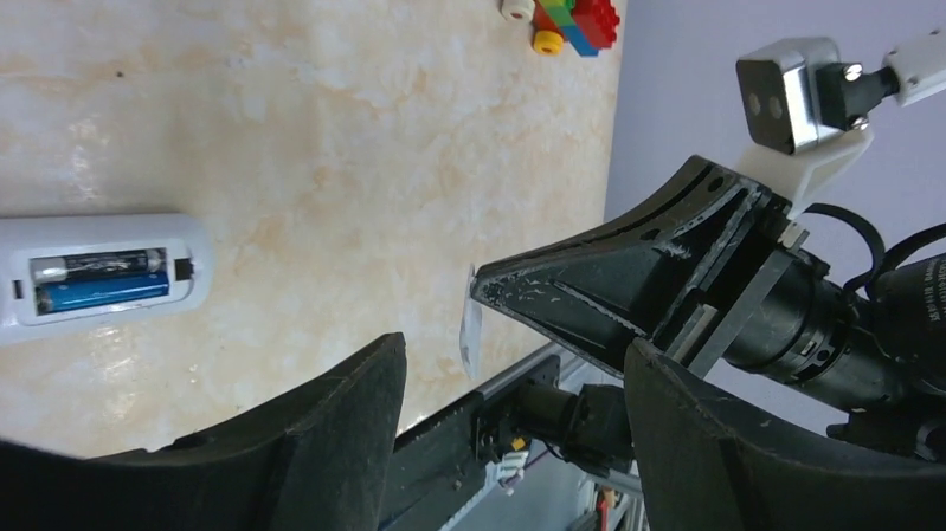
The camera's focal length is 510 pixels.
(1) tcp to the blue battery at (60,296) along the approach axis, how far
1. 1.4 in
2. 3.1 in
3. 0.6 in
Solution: 1.
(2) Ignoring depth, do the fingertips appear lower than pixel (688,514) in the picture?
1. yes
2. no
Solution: 2.
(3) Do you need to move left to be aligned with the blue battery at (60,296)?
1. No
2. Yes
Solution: 2.
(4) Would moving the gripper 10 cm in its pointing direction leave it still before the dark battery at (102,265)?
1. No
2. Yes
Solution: 1.
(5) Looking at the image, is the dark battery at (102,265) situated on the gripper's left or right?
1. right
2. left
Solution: 2.
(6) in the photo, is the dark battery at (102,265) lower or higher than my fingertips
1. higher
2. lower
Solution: 1.
